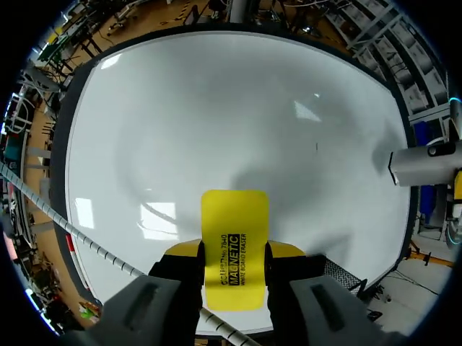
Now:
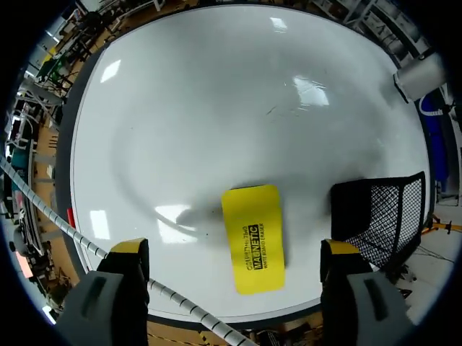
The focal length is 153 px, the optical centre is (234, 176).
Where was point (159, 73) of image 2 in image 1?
[142, 135]
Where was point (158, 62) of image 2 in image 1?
[142, 116]
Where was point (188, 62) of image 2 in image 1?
[171, 127]
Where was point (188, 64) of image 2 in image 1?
[171, 130]
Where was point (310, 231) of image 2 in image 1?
hidden
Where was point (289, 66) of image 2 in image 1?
[277, 144]
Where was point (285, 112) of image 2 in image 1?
hidden
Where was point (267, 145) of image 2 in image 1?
hidden
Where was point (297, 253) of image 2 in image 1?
hidden
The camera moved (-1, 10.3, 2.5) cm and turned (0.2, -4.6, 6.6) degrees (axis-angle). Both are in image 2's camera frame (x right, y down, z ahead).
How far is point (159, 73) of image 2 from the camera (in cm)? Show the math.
In image 1: (142, 135)
Lens distortion: too large to triangulate
Estimated depth ≈ 15.9 cm
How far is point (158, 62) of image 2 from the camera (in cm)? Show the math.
In image 1: (142, 116)
Lens distortion: too large to triangulate
Estimated depth ≈ 16.0 cm
